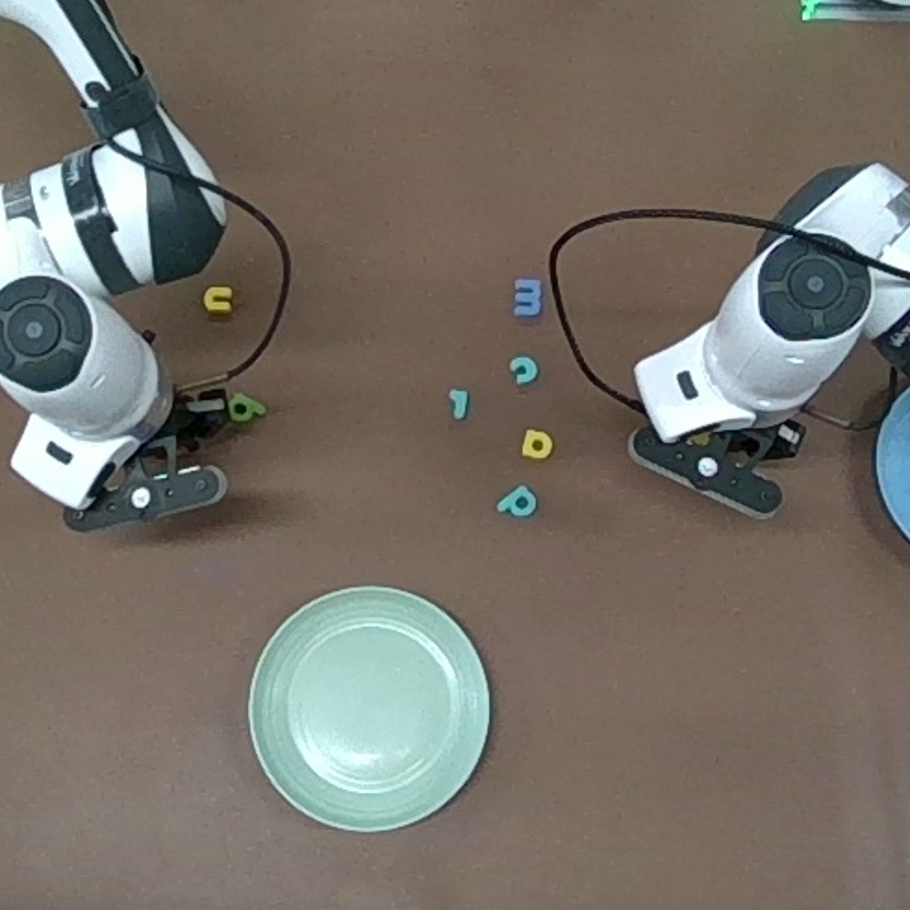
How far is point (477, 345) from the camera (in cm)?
114.1
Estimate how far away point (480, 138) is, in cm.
121.3
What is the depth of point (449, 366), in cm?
113.3
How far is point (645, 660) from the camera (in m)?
1.046
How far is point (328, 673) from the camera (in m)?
1.035
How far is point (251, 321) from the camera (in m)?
1.150
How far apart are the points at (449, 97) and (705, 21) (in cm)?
28.4
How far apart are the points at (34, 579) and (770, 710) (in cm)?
64.8
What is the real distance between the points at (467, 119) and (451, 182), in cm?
7.6
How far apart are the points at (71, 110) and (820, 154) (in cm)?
75.4
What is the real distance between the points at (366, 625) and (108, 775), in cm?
24.9
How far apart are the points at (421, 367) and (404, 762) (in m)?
0.357
